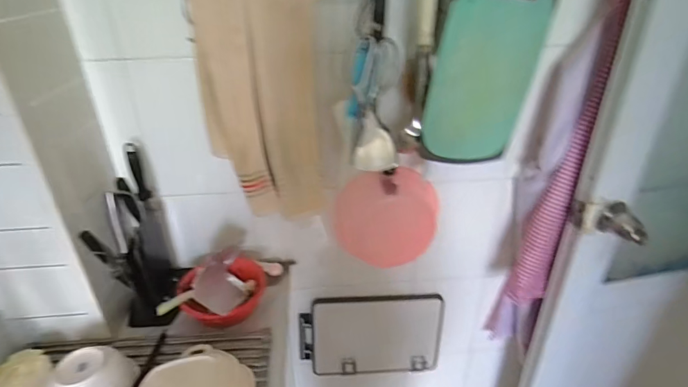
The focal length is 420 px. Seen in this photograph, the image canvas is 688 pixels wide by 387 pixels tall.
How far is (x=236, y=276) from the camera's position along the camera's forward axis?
0.95 m

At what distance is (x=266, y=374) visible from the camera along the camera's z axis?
768mm

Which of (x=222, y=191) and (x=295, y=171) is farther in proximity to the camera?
(x=222, y=191)

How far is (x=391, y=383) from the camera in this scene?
4.718 ft

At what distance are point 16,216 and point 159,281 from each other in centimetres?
39.2

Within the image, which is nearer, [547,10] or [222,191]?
[547,10]

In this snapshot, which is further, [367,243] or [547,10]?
[367,243]

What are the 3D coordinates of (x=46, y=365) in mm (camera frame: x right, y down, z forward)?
(-521, 301, 726)

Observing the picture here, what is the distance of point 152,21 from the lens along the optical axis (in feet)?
2.59

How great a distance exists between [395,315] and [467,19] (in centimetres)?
80.0

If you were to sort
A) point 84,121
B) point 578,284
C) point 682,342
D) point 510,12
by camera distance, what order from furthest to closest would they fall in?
point 682,342, point 578,284, point 84,121, point 510,12

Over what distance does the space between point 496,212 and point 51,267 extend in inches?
37.41

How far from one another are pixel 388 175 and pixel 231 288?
44.0cm

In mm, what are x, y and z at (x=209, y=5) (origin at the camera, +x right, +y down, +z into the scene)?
(-204, -285, 628)

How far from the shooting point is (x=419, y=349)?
47.80 inches

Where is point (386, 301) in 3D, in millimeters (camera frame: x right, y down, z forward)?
(118, 299, 1151)

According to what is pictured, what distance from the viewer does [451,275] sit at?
44.81 inches

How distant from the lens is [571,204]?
0.88 metres

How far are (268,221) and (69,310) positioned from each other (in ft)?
1.43

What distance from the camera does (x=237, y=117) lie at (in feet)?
2.34

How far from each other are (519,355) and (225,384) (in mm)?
933

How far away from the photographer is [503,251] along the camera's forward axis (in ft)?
3.55

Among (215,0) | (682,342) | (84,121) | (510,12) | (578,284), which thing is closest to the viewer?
(215,0)
